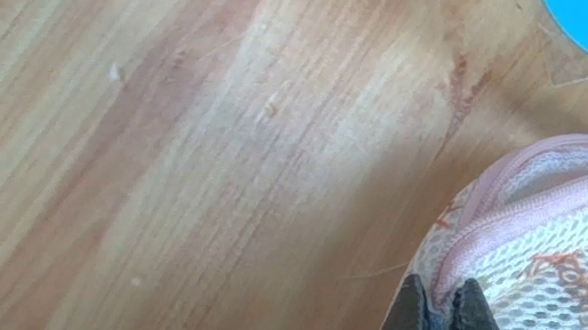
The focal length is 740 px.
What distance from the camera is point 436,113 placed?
0.197 m

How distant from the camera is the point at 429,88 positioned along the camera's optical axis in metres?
0.196

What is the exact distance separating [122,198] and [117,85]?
24 mm

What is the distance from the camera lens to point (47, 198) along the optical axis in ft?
0.548

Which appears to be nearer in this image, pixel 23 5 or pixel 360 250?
pixel 23 5

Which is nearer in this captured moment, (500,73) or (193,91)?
(193,91)

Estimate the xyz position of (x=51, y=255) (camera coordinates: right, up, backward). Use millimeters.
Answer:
(-49, -19, -167)

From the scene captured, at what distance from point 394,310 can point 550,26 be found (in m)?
0.120

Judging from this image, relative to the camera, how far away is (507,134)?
0.204 metres

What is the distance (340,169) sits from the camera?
188mm

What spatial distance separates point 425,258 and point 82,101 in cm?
8.0

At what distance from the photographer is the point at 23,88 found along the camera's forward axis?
16.6 centimetres

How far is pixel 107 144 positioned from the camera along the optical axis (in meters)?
0.171

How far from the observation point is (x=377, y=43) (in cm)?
19.2

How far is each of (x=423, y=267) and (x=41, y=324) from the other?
0.265ft

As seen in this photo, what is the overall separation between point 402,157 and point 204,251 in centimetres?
5.6

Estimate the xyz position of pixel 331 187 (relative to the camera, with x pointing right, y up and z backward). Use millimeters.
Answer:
(10, -6, -187)

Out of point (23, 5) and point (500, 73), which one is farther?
point (500, 73)

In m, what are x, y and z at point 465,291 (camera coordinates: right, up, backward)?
(0.031, -0.023, -0.133)

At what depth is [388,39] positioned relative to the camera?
193mm

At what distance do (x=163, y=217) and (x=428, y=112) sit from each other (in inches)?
2.85
